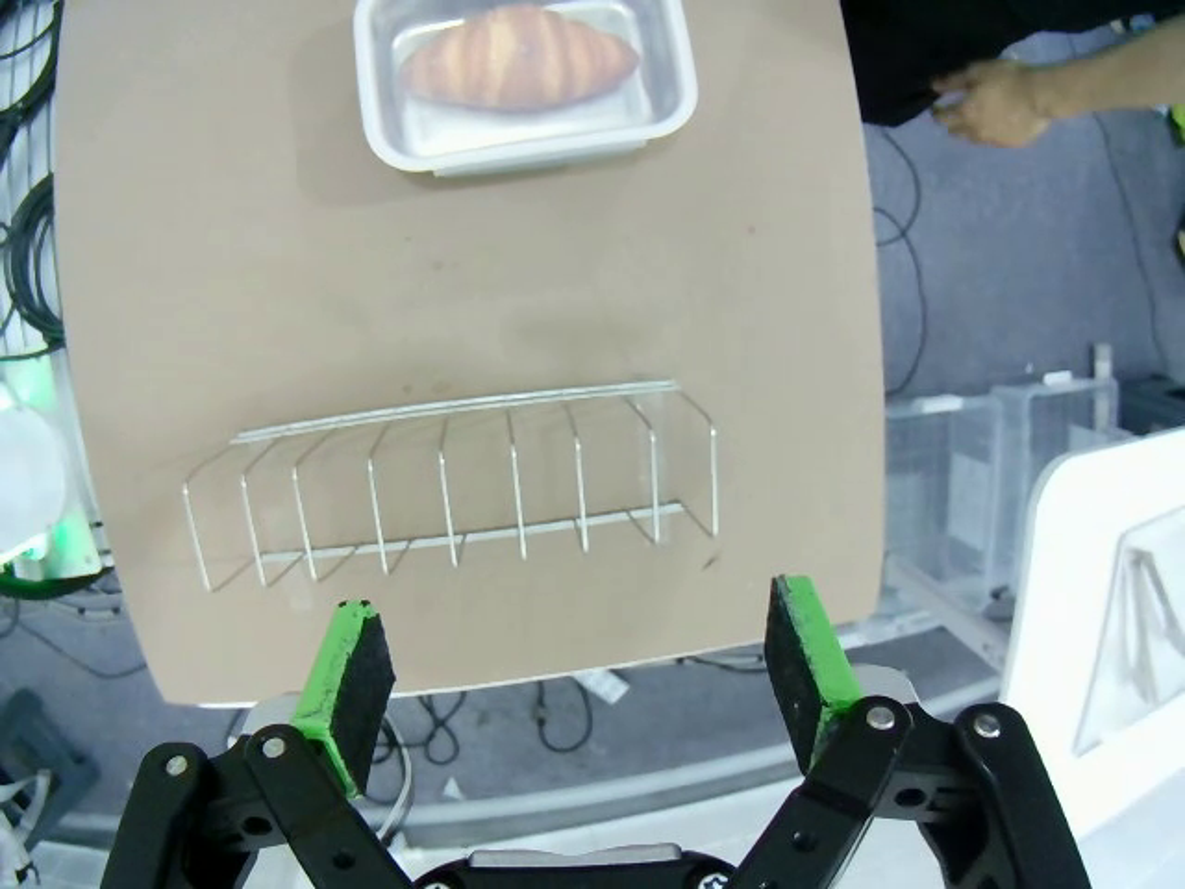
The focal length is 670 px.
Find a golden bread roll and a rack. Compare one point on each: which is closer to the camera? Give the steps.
Golden bread roll: pixel (521, 56), depth ≈ 34.4 cm
Rack: pixel (578, 462), depth ≈ 44.5 cm
Comparison: 34.4 < 44.5
Closer: golden bread roll
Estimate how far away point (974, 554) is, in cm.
146.0
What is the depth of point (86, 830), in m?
1.40
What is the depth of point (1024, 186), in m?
1.37
